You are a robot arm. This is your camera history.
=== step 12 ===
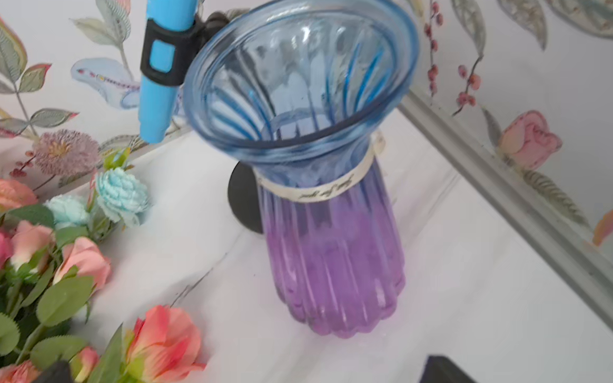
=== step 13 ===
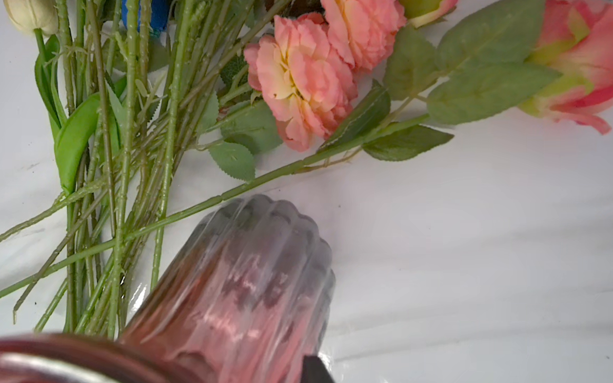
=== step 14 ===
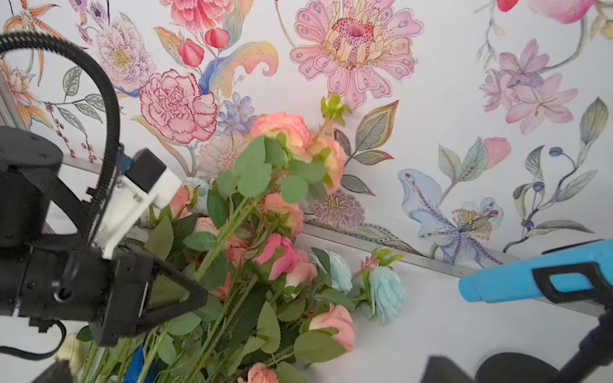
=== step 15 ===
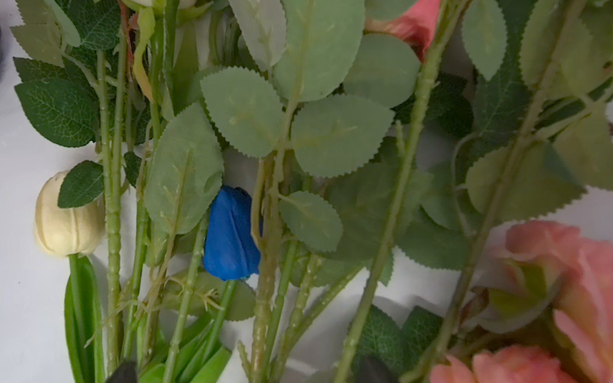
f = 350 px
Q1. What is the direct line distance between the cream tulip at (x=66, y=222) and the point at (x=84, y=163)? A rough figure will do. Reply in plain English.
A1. That's roughly 29mm.

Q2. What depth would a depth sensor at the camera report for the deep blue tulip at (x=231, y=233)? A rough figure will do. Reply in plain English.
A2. 160mm or so.

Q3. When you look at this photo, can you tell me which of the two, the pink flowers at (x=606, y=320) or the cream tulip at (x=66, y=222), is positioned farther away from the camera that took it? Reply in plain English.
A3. It's the cream tulip.

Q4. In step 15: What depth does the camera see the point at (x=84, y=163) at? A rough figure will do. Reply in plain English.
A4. Around 162mm.

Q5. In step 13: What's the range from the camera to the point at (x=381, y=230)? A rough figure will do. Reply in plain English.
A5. Around 258mm.

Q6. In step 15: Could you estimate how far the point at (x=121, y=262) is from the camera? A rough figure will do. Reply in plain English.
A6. Approximately 178mm.

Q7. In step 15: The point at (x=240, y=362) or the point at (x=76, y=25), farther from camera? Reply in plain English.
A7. It's the point at (x=240, y=362).

